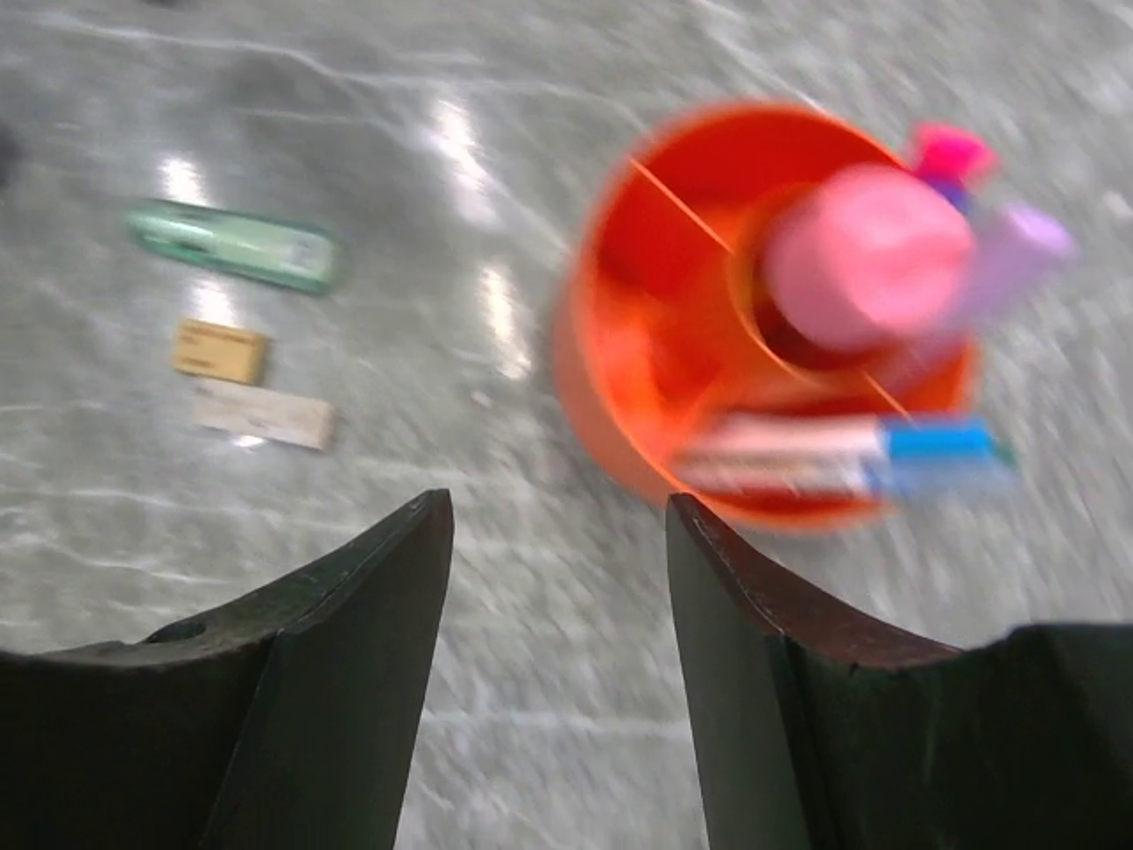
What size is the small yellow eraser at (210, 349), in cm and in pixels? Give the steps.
Real size ≈ 3.5 cm
Opposite edges: (175, 343), (262, 360)
Size in the image = √((262 - 175)² + (360 - 343)²) = 89 px
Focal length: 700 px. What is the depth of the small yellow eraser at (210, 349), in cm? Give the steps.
Depth = focal length × real size / size in the image = 700 × 3.5 / 89 = 27.5 cm
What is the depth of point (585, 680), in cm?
31.3
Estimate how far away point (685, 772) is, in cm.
31.8
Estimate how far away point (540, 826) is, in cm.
30.6
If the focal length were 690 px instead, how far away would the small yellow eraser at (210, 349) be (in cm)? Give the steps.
Depth = focal length × real size / size in the image = 690 × 3.5 / 89 = 27.1 cm
